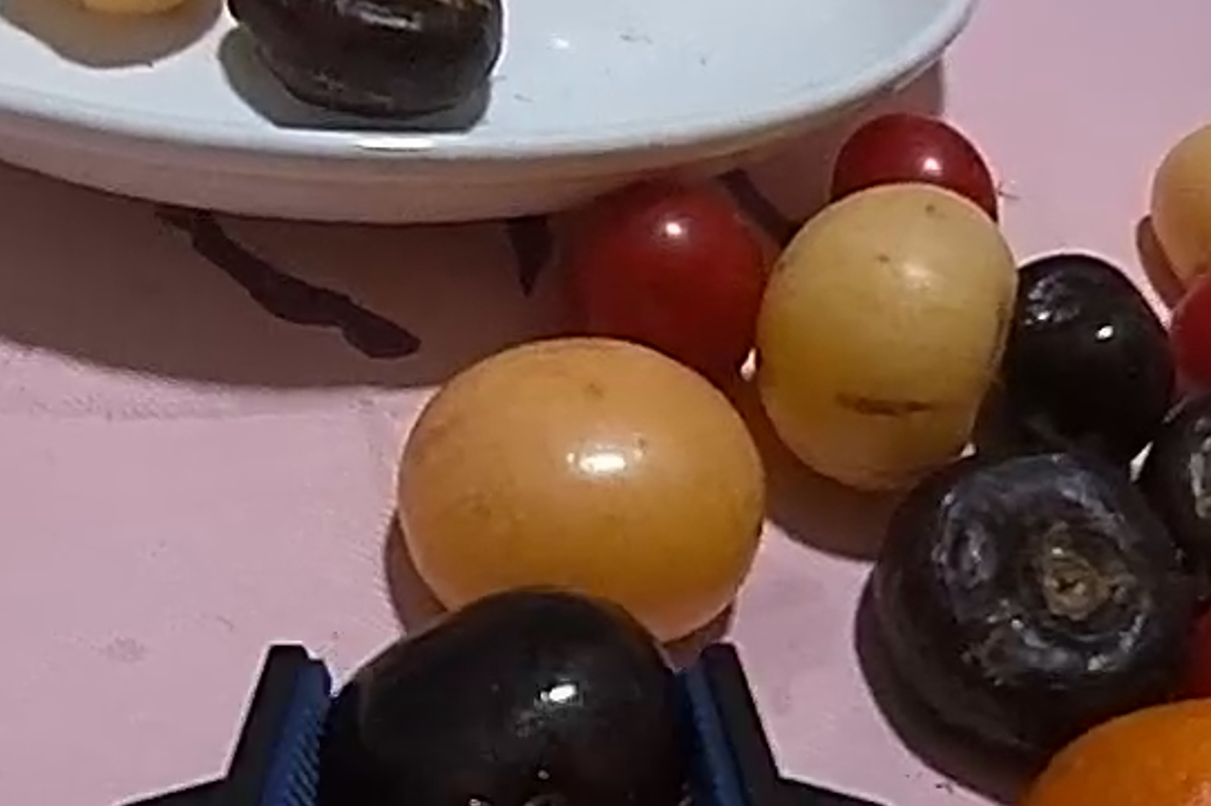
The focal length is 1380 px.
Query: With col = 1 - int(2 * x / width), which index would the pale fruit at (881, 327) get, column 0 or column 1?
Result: column 0
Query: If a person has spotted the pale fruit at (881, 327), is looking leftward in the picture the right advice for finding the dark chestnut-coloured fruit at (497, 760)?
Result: yes
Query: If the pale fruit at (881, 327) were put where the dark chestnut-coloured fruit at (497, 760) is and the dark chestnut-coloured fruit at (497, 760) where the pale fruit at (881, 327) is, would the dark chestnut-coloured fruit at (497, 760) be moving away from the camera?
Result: yes
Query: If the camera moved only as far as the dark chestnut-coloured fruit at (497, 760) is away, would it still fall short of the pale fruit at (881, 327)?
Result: yes
